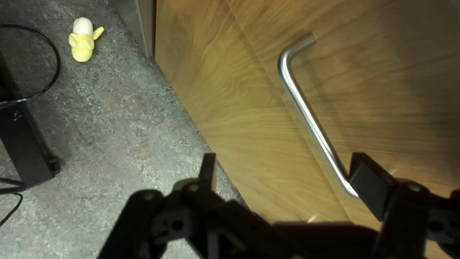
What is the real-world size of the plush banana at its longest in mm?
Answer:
115 millimetres
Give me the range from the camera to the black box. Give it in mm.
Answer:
653 millimetres
